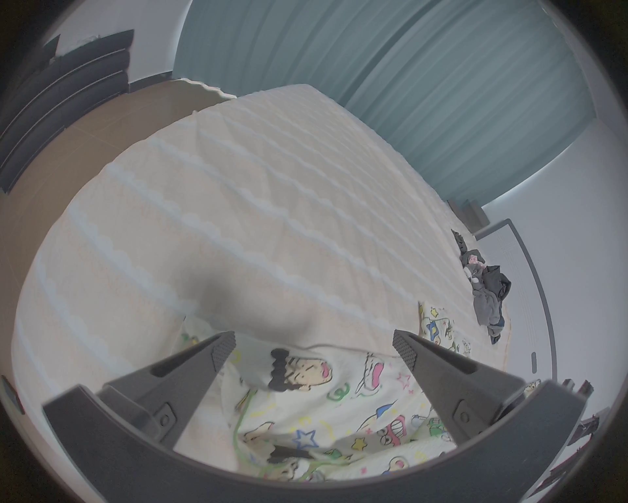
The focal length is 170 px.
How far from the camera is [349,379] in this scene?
149mm

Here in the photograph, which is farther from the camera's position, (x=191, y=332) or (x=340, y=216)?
(x=340, y=216)

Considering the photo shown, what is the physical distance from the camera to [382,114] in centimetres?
97.1

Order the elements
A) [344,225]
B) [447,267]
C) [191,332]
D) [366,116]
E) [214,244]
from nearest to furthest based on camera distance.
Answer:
1. [191,332]
2. [214,244]
3. [344,225]
4. [447,267]
5. [366,116]

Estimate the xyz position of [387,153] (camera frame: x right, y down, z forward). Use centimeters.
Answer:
(36.5, -48.6, 73.0)

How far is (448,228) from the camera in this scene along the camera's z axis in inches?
31.18

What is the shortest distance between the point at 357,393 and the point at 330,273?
0.148 m

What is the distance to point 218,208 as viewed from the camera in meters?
0.183

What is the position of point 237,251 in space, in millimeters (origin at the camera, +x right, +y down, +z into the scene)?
(-82, 0, 175)

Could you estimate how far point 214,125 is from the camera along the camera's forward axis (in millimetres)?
242

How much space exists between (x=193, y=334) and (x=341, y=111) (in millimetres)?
1011

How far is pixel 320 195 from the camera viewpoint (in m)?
0.292

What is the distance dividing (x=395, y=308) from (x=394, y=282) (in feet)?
0.170

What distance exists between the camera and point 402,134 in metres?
1.051

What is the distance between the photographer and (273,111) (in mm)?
371

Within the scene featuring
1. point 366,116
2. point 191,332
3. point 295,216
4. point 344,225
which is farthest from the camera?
point 366,116

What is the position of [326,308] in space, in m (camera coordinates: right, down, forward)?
(0.015, 0.069, 0.198)

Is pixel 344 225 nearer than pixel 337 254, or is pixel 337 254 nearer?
pixel 337 254

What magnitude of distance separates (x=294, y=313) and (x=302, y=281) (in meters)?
0.040

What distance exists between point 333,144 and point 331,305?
0.438 meters

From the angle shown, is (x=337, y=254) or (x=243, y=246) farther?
(x=337, y=254)

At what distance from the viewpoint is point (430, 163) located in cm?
116.4

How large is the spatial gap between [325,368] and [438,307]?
313mm
